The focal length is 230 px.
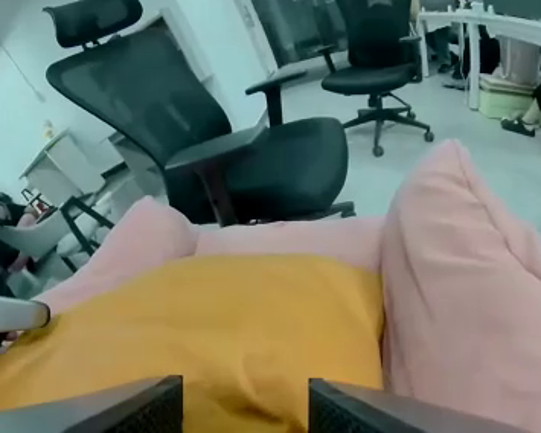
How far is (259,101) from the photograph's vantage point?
100.72 inches

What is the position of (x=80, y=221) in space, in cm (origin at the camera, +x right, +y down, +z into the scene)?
(-97.7, -1.6, 97.5)

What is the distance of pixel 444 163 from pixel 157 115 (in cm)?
70.3

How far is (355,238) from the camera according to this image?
38.4 centimetres

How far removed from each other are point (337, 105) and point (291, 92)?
1201mm

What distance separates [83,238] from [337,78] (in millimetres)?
1661

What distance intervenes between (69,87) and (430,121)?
6.709 ft

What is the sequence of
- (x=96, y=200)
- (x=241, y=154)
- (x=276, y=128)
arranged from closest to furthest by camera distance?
(x=241, y=154) → (x=276, y=128) → (x=96, y=200)

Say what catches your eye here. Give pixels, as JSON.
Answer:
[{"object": "pillow", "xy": [208, 311]}]

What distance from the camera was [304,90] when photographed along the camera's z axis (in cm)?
304.0

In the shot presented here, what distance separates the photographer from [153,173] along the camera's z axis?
2110 millimetres

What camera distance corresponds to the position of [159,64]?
0.70m

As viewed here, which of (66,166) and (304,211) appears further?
(66,166)

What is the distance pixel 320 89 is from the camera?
2.87m

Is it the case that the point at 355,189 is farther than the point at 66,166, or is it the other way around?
the point at 66,166

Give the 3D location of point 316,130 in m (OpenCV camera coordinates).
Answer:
(0.155, -0.291, 0.784)

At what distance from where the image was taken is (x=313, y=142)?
72.3 centimetres

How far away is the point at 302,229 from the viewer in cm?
44.1
